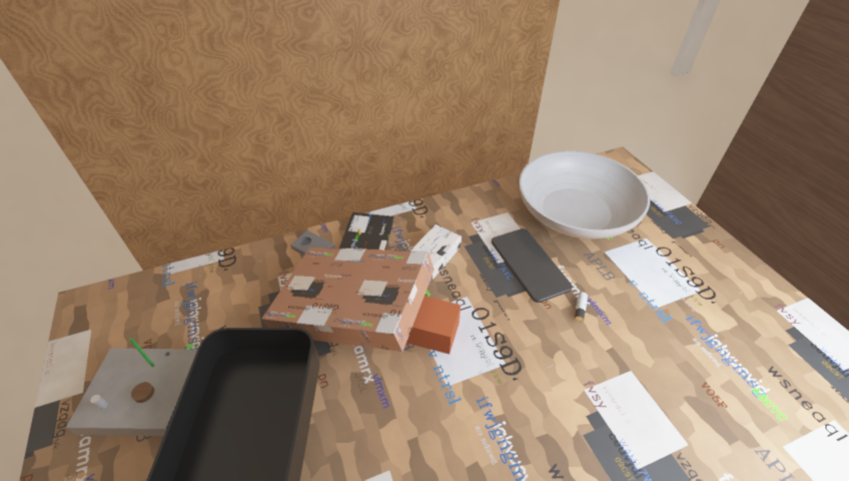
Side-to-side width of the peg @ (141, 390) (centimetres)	2.6 cm
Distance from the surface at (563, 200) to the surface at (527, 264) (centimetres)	19.8 cm
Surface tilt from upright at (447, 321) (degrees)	90 deg
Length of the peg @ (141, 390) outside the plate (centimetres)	0.8 cm
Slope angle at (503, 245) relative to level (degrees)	1 deg
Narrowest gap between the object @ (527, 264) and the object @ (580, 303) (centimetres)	1.4 cm
